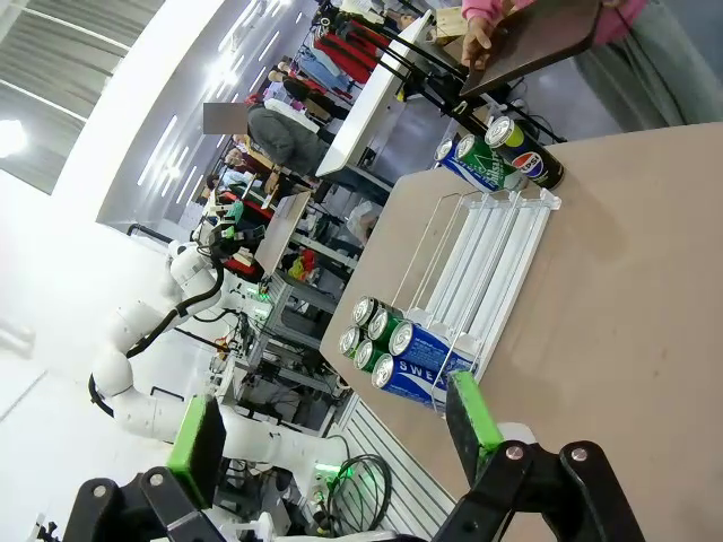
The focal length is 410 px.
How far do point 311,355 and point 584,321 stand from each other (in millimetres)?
2812

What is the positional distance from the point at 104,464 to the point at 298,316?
2.239m

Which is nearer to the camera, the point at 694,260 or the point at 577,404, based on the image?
the point at 694,260

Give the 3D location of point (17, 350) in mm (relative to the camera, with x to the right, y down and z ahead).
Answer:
(-3910, 787, 3424)

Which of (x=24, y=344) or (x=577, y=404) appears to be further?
(x=24, y=344)

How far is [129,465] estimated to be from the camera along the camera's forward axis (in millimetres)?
3010

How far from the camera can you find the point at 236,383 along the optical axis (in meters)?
2.988

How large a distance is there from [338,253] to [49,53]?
4460mm

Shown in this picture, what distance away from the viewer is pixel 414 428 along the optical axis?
67.6 centimetres

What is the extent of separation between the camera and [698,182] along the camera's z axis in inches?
14.47

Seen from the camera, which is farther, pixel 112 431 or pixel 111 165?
pixel 111 165

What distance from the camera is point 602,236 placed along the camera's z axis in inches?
19.21

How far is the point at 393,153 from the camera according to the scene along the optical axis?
394.8 centimetres

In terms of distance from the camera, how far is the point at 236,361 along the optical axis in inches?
115.66

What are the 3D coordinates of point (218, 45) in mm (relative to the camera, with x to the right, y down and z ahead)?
(-1896, -3107, 4573)

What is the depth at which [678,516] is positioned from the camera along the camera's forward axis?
0.827ft

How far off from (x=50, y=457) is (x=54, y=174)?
3.067 metres

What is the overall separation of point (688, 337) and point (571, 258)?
224 mm

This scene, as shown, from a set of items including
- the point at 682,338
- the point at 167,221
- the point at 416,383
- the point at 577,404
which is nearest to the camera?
the point at 682,338

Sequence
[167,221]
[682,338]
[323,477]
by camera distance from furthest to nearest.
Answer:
[167,221], [323,477], [682,338]

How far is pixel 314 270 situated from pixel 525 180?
132.04 inches

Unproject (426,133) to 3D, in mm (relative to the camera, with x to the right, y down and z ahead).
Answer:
(564, -1298, 3434)

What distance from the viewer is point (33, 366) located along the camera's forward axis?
3.385 metres
